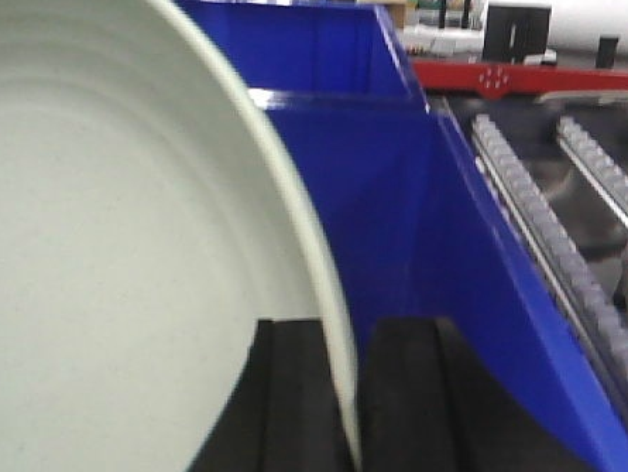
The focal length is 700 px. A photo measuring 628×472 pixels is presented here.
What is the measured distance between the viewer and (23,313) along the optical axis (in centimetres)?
20.1

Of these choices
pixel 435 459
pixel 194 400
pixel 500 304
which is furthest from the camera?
pixel 500 304

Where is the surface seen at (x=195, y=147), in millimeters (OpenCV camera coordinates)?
(-28, -21, 168)

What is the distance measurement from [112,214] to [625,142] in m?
1.184

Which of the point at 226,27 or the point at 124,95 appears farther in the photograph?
the point at 226,27

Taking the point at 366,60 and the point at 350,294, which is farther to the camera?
the point at 366,60

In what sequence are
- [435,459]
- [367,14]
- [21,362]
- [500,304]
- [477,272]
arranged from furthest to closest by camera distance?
[367,14] > [477,272] > [500,304] > [21,362] > [435,459]

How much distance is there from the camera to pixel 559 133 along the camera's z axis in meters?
1.159

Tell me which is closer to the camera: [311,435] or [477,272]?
[311,435]

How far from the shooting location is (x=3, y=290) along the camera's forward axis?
0.203m

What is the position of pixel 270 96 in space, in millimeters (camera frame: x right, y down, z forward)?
(-43, -136, 679)

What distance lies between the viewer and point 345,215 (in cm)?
71.0

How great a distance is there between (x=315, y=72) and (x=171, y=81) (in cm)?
95.7

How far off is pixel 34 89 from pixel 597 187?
3.068 ft

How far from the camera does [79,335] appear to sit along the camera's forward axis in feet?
0.638

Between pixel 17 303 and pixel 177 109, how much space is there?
0.252 ft

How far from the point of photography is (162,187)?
17.8 cm

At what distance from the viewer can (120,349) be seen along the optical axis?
0.616 ft

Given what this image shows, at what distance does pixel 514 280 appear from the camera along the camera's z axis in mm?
417

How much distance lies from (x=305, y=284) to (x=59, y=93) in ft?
0.300

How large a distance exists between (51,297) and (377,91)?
790mm

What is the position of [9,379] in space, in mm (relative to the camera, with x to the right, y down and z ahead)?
(-84, 39, 204)

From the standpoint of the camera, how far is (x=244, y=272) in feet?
0.545
